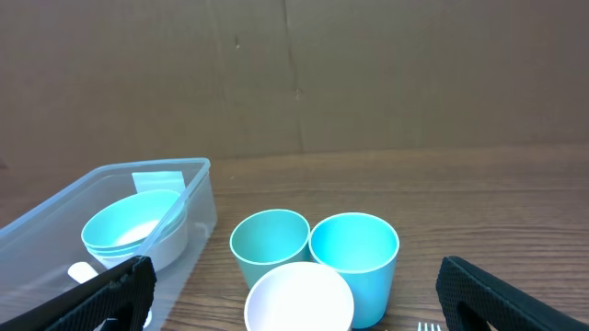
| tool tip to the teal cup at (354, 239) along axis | 16.6 centimetres |
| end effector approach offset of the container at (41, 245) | 20.2 centimetres |
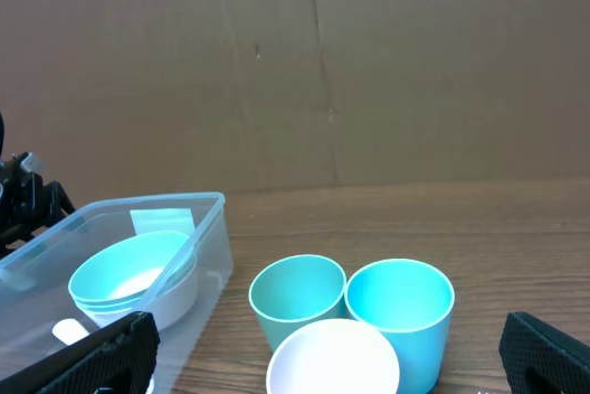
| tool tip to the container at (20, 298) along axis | 20.2 centimetres |
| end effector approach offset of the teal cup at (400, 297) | 16.5 centimetres |
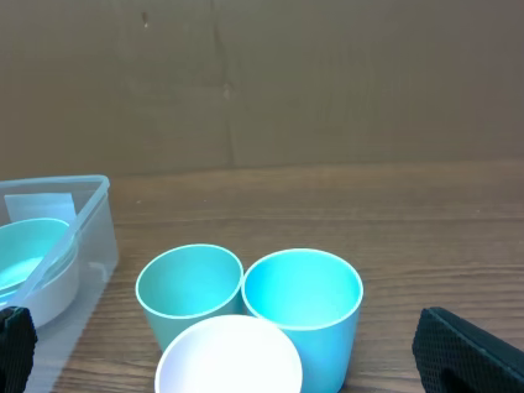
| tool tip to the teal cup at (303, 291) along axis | 16.5 centimetres |
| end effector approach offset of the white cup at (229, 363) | 9.0 centimetres |
